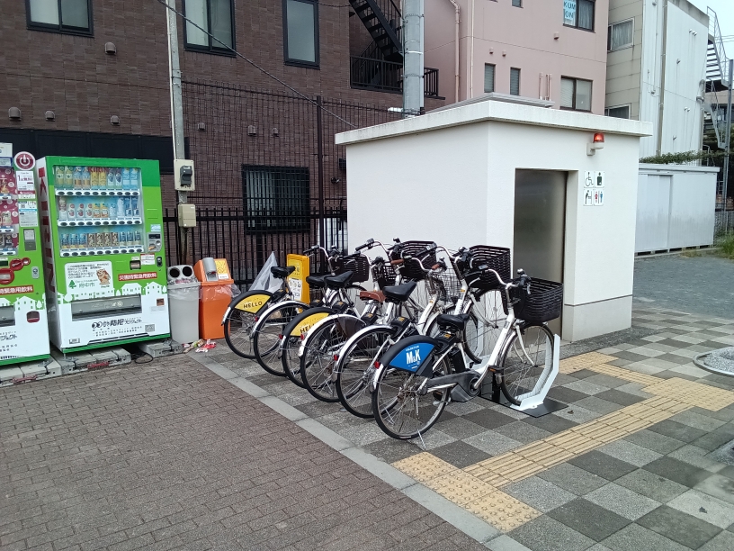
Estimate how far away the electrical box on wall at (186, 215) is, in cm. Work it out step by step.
Edges: (187, 203), (187, 228)
True span ≈ 33.3 cm
Span in pixels = 228 − 203 = 25 px
Focal length ≈ 550 px
Distance from the camera = focal length × true span ÷ span in pixels = 550 × 33.3 ÷ 25 = 732.6 cm
